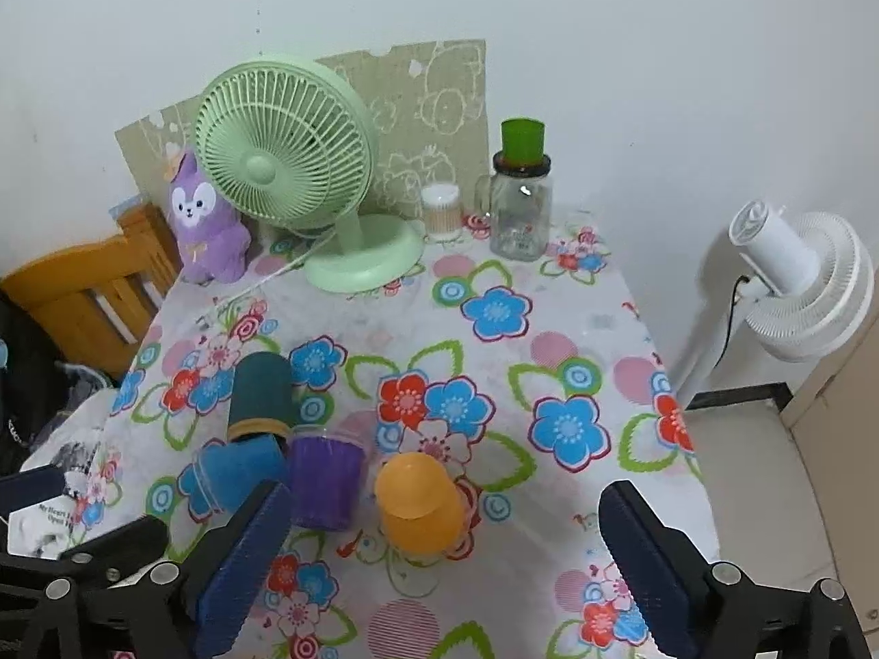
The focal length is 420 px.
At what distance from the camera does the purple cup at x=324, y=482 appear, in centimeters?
31.7 centimeters
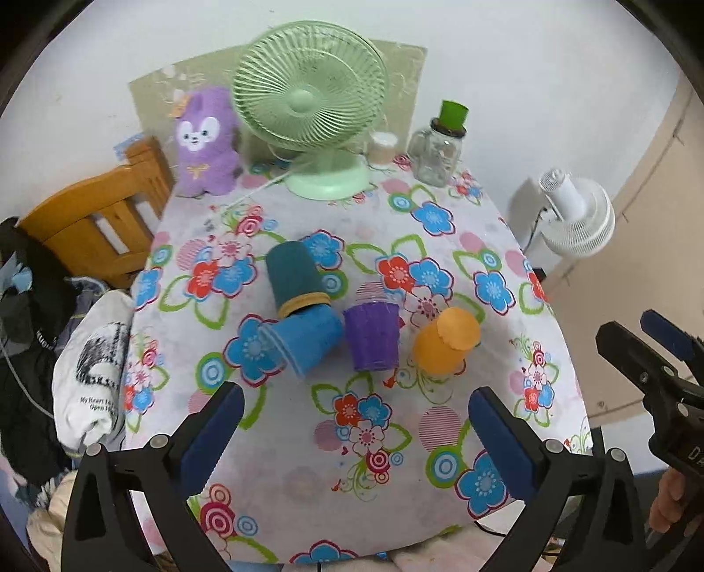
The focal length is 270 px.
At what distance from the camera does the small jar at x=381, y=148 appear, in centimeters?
48.2 centimeters
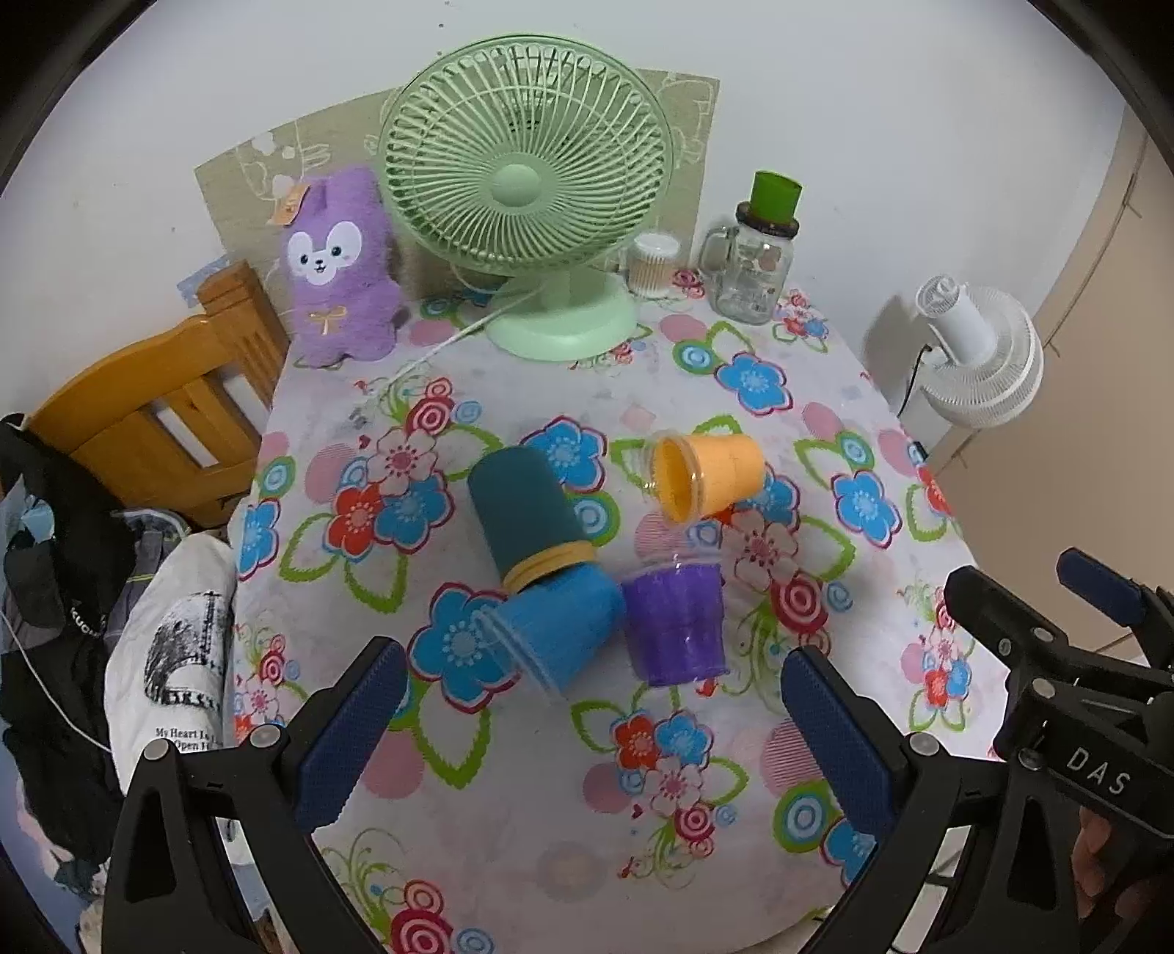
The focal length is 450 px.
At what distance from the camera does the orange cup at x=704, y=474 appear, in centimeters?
30.3 centimeters
